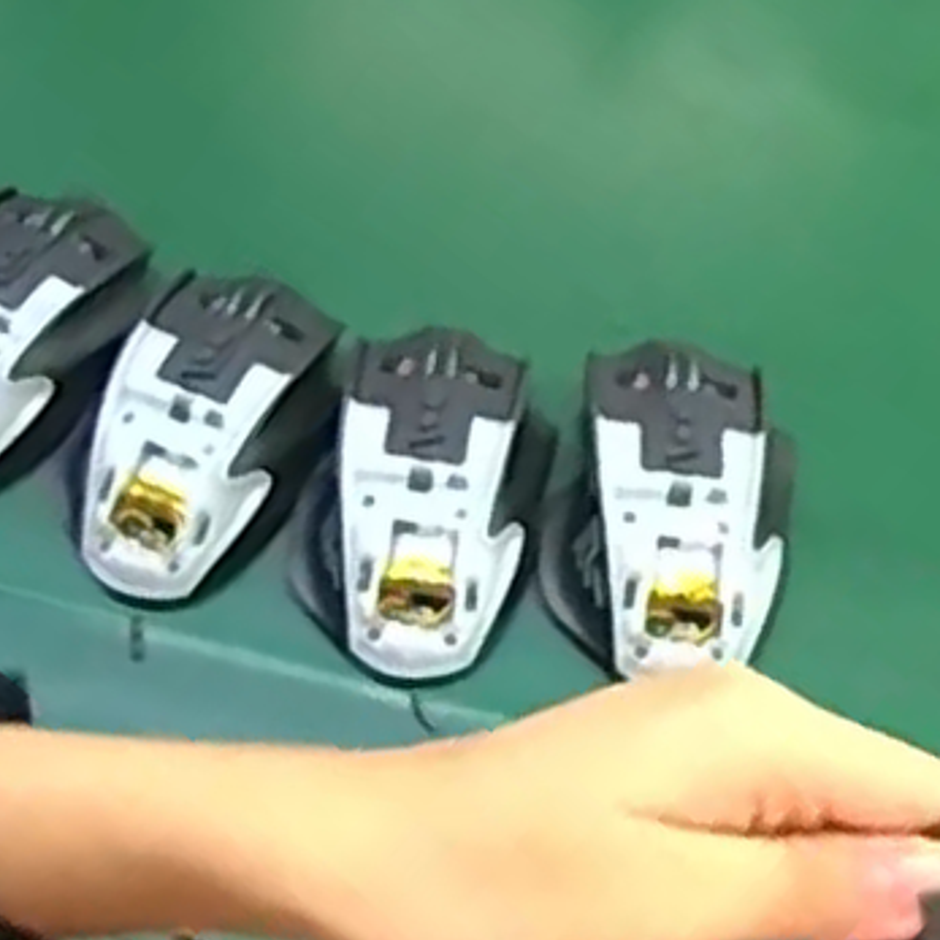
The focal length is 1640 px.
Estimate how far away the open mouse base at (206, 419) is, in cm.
53.5
